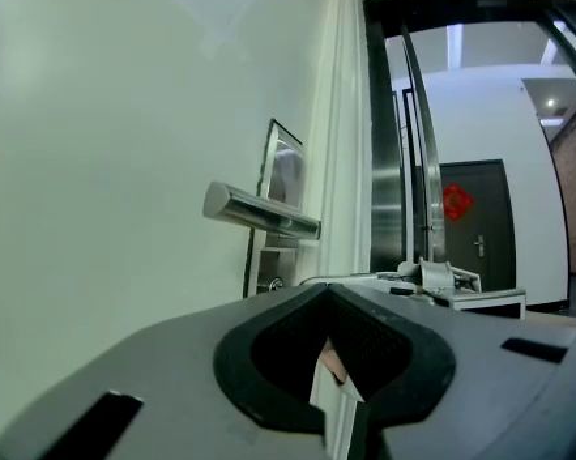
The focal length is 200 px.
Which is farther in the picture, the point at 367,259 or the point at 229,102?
the point at 367,259

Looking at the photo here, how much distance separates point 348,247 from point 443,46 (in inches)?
184.66

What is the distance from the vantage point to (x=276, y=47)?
20.6 centimetres

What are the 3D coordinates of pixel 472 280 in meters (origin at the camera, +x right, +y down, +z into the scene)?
(0.196, 0.066, 0.162)

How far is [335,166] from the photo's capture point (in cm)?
29.2

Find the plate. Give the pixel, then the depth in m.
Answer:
[280,164], 0.234 m

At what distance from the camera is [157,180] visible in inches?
5.27

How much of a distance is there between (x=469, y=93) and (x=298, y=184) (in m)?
4.42

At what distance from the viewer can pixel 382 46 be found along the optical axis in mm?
610

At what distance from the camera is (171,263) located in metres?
0.15

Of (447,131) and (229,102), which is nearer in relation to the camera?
(229,102)

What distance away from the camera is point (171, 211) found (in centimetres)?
14.6

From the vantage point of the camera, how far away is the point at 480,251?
250.7 cm

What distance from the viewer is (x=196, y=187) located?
6.30 inches

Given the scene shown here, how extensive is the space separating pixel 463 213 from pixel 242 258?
3914 mm

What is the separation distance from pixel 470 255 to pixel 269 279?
3962 millimetres

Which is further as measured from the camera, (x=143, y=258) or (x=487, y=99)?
(x=487, y=99)

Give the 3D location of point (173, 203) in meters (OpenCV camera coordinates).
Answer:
(-0.090, -0.018, 0.146)

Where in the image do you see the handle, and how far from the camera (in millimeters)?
(260, 211), 126 millimeters
